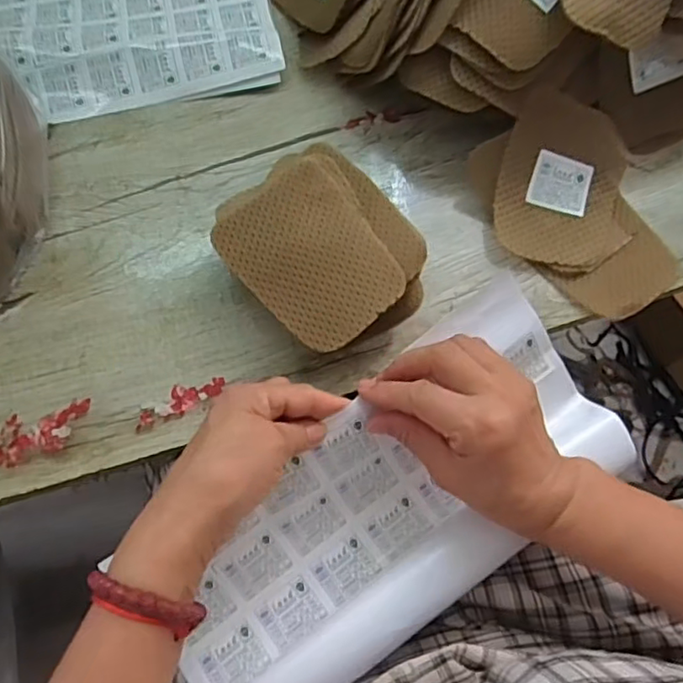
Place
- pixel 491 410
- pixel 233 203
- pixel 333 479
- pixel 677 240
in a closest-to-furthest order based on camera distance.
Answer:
pixel 491 410 < pixel 333 479 < pixel 233 203 < pixel 677 240

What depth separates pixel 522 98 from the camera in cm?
44.7

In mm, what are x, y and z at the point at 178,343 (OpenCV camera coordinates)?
(-120, 2, 442)

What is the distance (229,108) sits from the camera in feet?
1.69

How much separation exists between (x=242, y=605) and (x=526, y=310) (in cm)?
27.5

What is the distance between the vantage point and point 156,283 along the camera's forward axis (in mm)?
457

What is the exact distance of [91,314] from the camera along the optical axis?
0.45 m

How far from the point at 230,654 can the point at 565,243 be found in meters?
0.37

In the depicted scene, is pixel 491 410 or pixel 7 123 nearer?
pixel 491 410

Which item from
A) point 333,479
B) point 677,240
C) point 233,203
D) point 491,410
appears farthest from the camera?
point 677,240

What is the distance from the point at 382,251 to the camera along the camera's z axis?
1.343 ft

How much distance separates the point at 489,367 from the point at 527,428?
40mm

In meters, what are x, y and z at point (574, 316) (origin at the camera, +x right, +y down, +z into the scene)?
(0.171, -0.018, 0.451)

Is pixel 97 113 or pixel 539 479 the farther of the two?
pixel 97 113

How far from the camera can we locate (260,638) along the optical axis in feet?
1.26

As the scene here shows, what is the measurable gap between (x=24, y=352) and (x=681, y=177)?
1.722 ft

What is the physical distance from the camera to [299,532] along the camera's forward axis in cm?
39.9

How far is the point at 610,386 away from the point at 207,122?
769 mm

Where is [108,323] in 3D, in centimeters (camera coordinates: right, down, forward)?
(-17.5, -1.3, 44.8)

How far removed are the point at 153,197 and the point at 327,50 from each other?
188 mm

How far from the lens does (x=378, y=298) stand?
0.40 meters

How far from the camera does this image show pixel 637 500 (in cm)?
34.1
